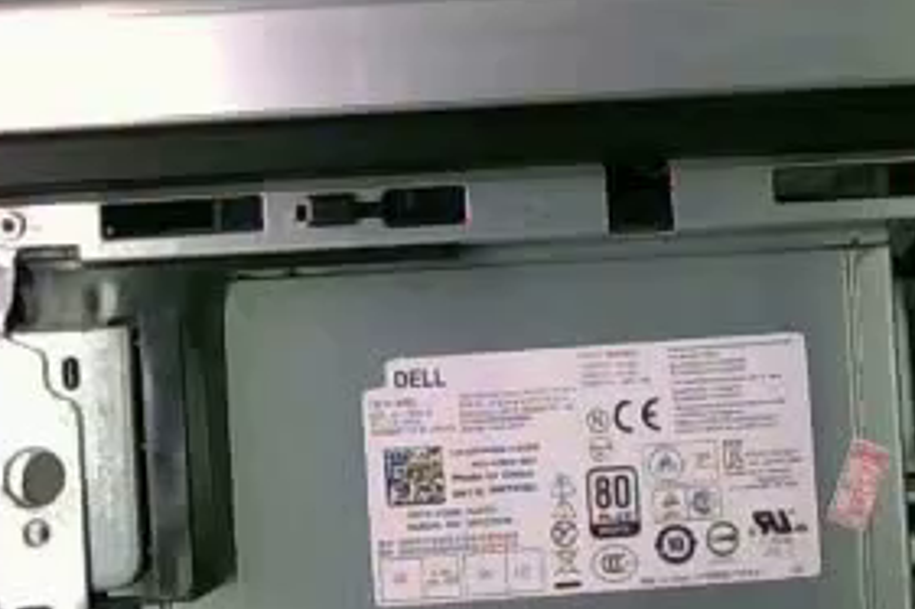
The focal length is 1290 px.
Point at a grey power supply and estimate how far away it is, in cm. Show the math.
Position in the image: (545, 490)
Endpoints: (237, 492), (871, 459)
Span in the image = √((871 - 237)² + (492 - 459)²) = 635 px
Physical span ≈ 11.0 cm
Depth = focal length · physical span / span in the image = 1290 · 11.0 / 635 = 22.3 cm
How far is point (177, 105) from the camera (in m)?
0.379
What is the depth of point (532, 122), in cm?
21.2
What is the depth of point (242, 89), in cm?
37.9
